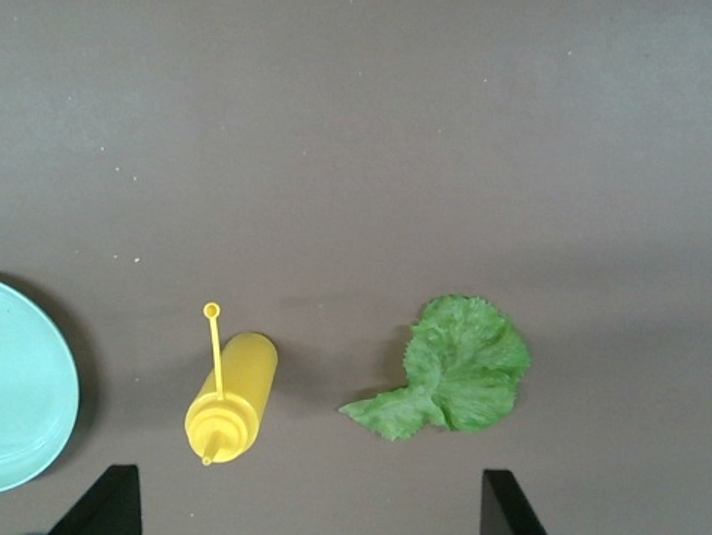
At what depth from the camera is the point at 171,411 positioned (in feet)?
1.703

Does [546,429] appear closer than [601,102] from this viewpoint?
No

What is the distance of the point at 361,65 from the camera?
1.554 feet

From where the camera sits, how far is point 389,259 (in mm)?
502

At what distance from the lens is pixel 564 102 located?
484mm

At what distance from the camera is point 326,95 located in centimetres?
47.6

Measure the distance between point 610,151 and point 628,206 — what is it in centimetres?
5.1

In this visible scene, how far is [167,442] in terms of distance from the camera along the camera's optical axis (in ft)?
1.720

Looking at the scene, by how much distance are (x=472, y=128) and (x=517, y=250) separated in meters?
0.111

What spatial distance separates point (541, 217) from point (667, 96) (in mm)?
144

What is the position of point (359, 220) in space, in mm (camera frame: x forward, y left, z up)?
(495, -3, 40)

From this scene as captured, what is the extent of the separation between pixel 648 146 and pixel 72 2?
1.598ft

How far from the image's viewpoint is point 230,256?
1.630ft

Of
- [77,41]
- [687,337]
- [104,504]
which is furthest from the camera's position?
[687,337]

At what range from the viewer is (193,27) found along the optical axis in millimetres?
464

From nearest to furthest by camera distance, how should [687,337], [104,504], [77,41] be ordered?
[104,504], [77,41], [687,337]

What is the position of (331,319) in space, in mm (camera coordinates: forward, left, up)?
(510, 22, -45)

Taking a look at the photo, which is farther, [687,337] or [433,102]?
[687,337]

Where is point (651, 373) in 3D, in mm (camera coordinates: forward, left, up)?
(528, -270, -97)

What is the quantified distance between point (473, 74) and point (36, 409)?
0.474 metres

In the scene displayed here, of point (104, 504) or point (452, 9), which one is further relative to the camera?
point (452, 9)

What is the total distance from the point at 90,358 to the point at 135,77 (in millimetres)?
243

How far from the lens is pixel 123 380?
513 mm
